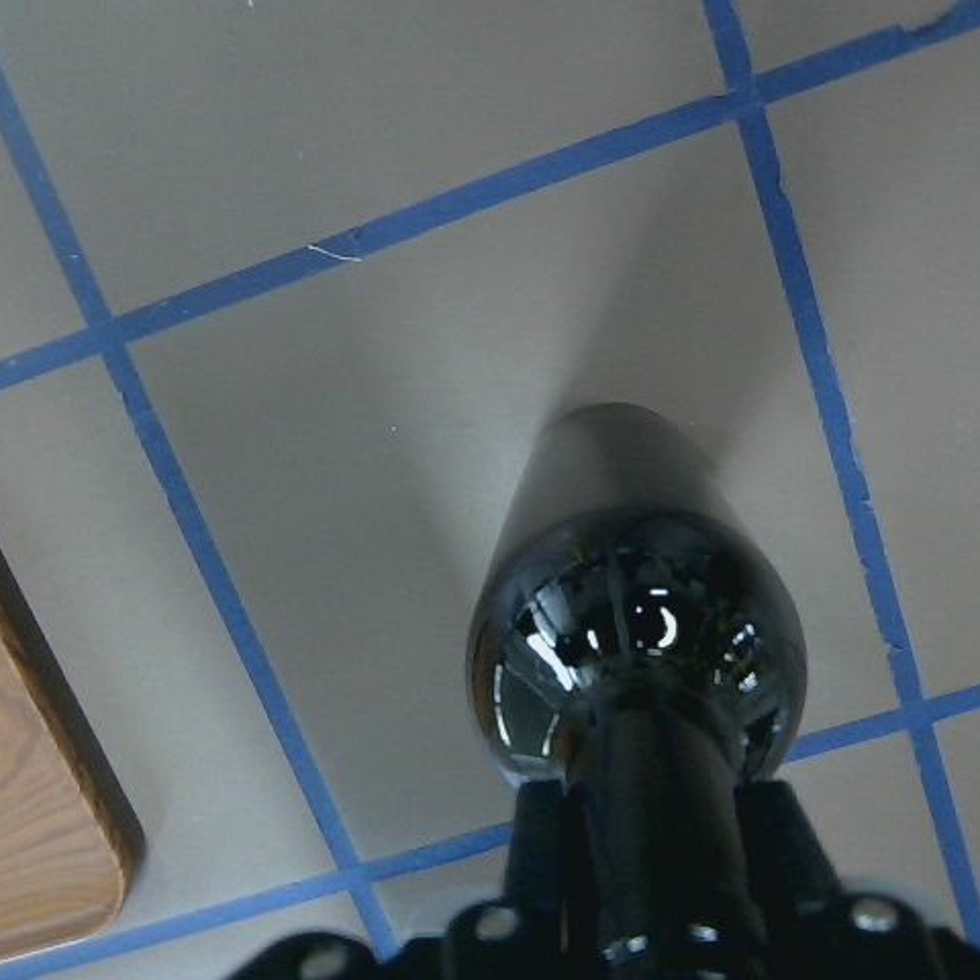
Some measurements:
**how far do I still have to push forward to be even with the wooden tray at 33,831
(Unit: millimeters)**
227

**Could you tell me how far to the left or right the wooden tray at 33,831 is from the fingers, in millimeters?**
left: 244

